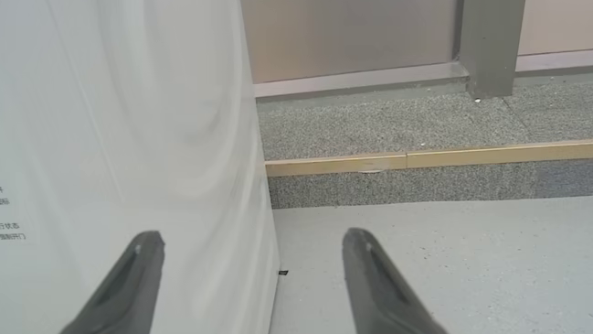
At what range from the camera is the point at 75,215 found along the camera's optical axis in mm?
210

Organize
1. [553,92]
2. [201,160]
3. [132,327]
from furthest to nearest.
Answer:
1. [553,92]
2. [201,160]
3. [132,327]

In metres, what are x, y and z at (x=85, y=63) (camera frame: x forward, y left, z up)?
(0.221, 0.108, 0.053)

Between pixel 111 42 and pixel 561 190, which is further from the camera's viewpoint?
pixel 561 190

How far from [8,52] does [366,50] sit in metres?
0.983

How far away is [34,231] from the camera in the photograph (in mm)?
203

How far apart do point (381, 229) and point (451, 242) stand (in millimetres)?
125

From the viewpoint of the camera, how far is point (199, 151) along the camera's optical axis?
15.32 inches

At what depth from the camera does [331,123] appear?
102.6cm

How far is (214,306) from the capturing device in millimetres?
415

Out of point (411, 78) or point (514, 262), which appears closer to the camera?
point (514, 262)

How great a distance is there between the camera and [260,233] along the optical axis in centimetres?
64.0

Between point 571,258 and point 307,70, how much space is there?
66.9 centimetres

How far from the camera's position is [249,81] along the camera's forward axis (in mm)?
597

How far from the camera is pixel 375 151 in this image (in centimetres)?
91.2

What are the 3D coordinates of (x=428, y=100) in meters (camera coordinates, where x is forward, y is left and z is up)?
(1.085, -0.303, 0.156)

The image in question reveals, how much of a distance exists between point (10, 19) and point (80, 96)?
0.052 meters

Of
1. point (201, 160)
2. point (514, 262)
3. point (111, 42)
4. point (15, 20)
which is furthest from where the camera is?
point (514, 262)

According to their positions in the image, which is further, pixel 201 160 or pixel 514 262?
pixel 514 262

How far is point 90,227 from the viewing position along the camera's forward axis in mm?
222

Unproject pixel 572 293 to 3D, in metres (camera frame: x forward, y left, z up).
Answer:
(0.707, -0.415, -0.191)

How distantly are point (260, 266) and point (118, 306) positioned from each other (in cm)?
56.6

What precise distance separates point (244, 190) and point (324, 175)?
389 mm
